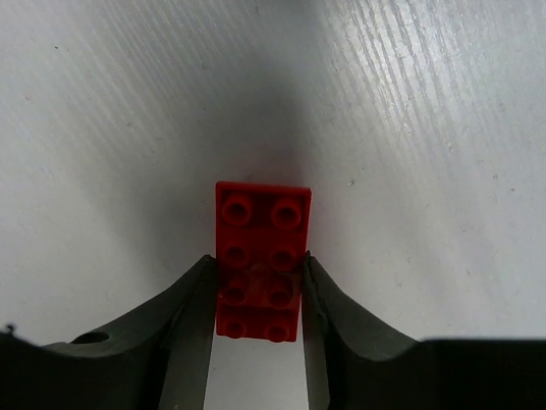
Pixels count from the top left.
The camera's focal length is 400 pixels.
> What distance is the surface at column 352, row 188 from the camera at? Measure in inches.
~5.8in
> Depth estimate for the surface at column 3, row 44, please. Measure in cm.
~13.5cm
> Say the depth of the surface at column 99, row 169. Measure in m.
~0.150m
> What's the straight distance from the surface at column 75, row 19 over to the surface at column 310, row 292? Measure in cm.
~11.4cm
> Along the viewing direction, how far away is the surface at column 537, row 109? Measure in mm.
~132mm
